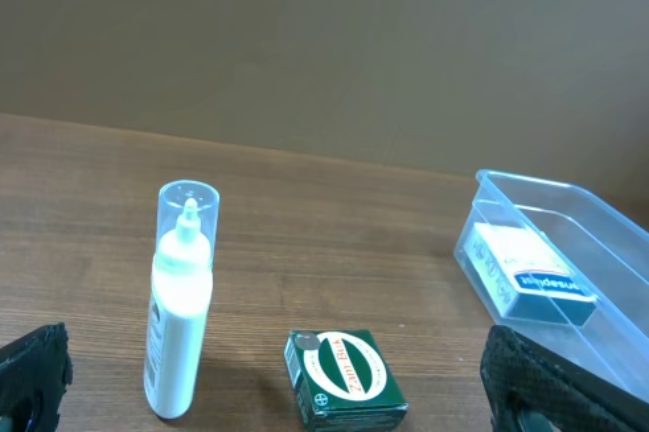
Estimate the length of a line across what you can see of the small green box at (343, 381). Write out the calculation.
Real size ≈ 6.7 cm
Edges: (291, 381), (394, 381)
Apparent size = 394 − 291 = 103 px
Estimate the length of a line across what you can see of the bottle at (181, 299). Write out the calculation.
Real size ≈ 2.9 cm
Edges: (151, 297), (209, 302)
Apparent size = √((209 − 151)² + (302 − 297)²) = 58 px
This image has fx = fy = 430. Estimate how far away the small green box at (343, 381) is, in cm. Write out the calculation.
Depth = focal length × real size / apparent size = 430 × 6.7 / 103 = 28.0 cm
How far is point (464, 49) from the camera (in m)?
0.581
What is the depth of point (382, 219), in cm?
51.6
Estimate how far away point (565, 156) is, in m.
0.689
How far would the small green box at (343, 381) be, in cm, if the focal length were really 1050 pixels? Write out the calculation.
Depth = focal length × real size / apparent size = 1050 × 6.7 / 103 = 68.3 cm
